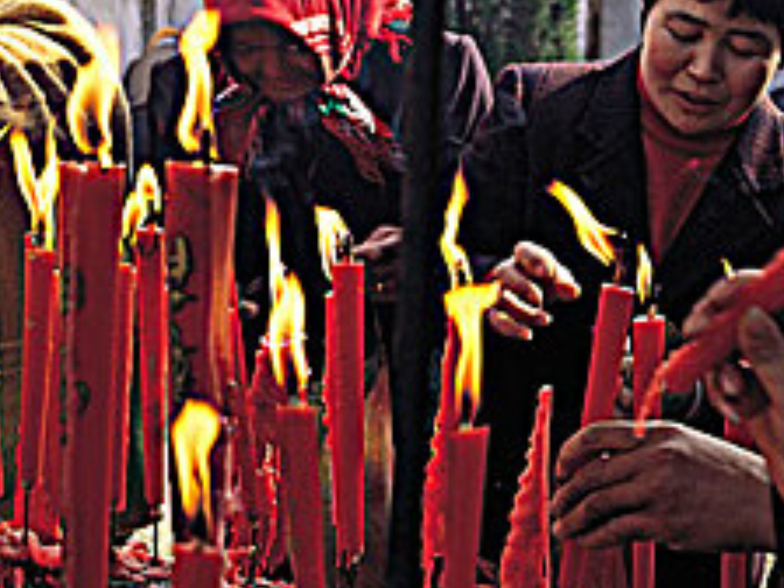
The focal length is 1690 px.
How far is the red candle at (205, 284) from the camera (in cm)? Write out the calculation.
Endpoints: (202, 162), (202, 401)
True span ≈ 14.7 cm
Span in pixels = 401 − 162 = 239 px
Depth = focal length × true span / span in pixels = 1690 × 14.7 / 239 = 103.9 cm
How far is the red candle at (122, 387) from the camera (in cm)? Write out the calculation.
Endpoints: (126, 262), (117, 513)
True span ≈ 17.3 cm
Span in pixels = √((126 − 117)² + (513 − 262)²) = 251 px
Depth = focal length × true span / span in pixels = 1690 × 17.3 / 251 = 116.5 cm
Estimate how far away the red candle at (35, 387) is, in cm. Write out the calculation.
Endpoints: (42, 246), (33, 528)
True span ≈ 23.2 cm
Span in pixels = √((42 − 33)² + (528 − 246)²) = 282 px
Depth = focal length × true span / span in pixels = 1690 × 23.2 / 282 = 139.0 cm
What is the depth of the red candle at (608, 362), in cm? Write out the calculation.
Endpoints: (617, 285), (597, 422)
True span ≈ 10.1 cm
Span in pixels = √((617 − 597)² + (422 − 285)²) = 138 px
Depth = focal length × true span / span in pixels = 1690 × 10.1 / 138 = 123.7 cm
